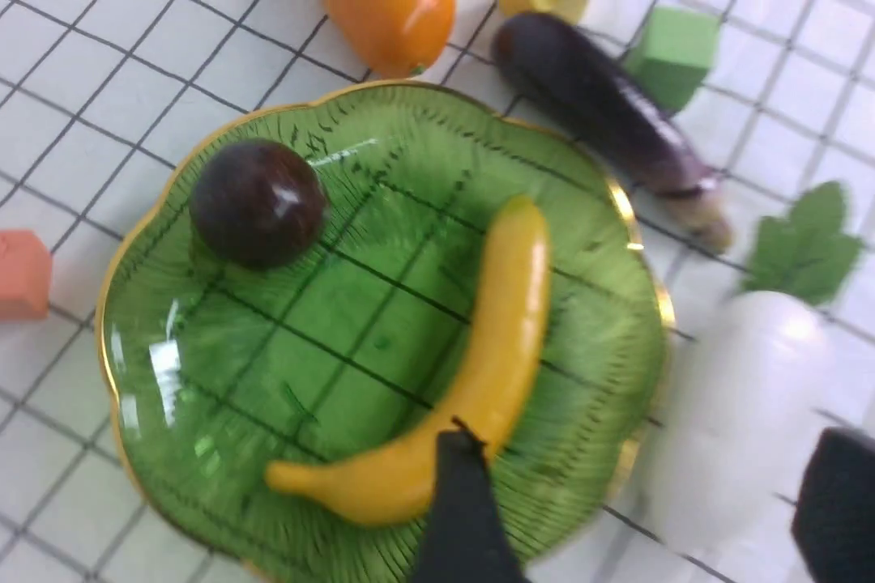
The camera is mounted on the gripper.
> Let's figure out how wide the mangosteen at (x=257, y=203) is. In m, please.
Around 0.056 m, I'd say.
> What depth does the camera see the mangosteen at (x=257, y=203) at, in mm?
Roughly 301 mm from the viewpoint.
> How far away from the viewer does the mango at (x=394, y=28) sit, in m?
Approximately 0.349 m.
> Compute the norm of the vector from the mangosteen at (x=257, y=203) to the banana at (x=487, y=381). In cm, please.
They're about 12.0 cm apart.
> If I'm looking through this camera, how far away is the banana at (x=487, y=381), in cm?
Roughly 30.0 cm.
